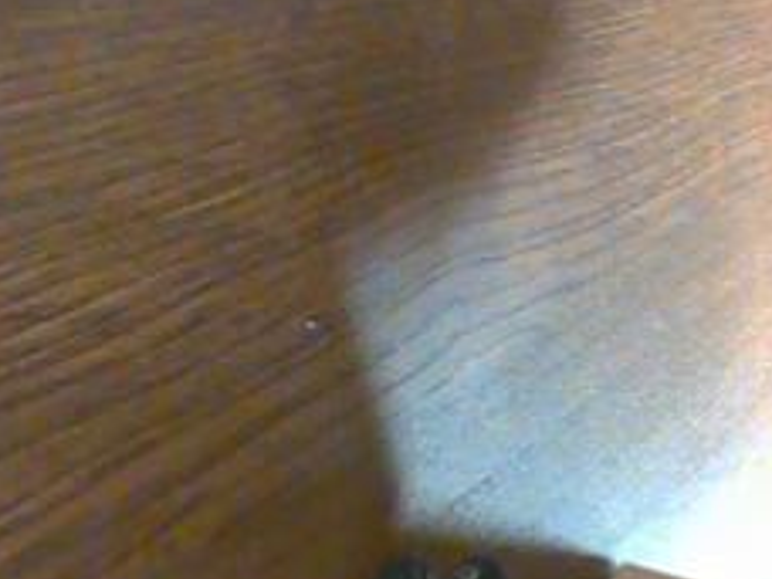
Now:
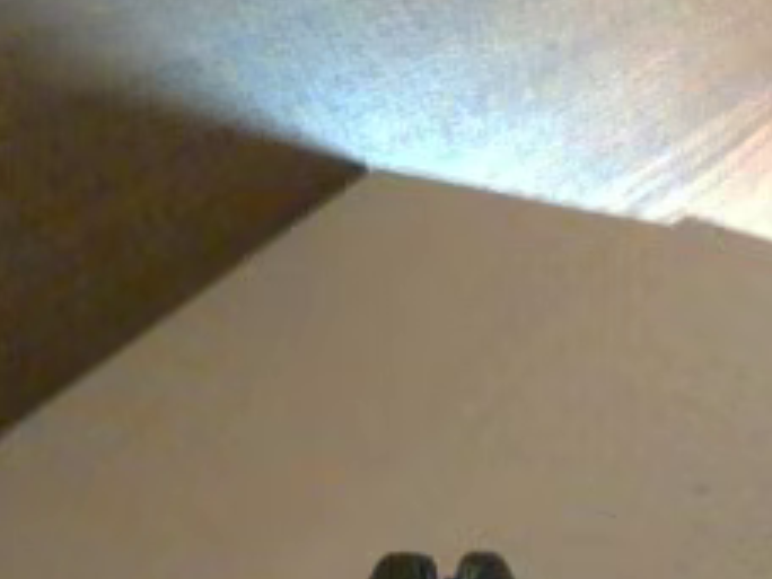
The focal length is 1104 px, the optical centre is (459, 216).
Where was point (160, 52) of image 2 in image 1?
[471, 476]
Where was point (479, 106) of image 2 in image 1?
[683, 475]
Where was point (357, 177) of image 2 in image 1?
[610, 572]
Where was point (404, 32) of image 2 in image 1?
[634, 419]
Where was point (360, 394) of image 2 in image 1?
out of view
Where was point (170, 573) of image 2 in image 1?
out of view
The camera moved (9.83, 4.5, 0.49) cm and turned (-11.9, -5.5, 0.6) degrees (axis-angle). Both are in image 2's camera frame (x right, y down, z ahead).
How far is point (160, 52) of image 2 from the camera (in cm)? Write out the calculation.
Same point in image 1: (471, 476)
Lens distortion: small
Without the rotation = (471, 476) rotated by (11.9, 5.5, -0.6) degrees = (578, 242)
Shift in x = 578 - 160 = 418 px
Pixels from centre = 578 - 459 = 119 px
Depth = (focal length * move right - pixels from centre * move ahead) / shift = (1104 * 9.83 - 119 * 0.49) / 418 = (10852.32 - 58.31) / 418 = 10794.01 / 418 = 25.8 cm
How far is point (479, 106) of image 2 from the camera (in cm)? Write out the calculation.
Same point in image 1: (683, 475)
Lens distortion: small
Without the rotation = (683, 475) rotated by (11.9, 5.5, -0.6) degrees = (790, 241)
Shift in x = 790 - 479 = 311 px
Pixels from centre = 790 - 459 = 331 px
Depth = (focal length * move right - pixels from centre * move ahead) / shift = (1104 * 9.83 - 331 * 0.49) / 311 = (10852.32 - 162.19) / 311 = 10690.13 / 311 = 34.4 cm
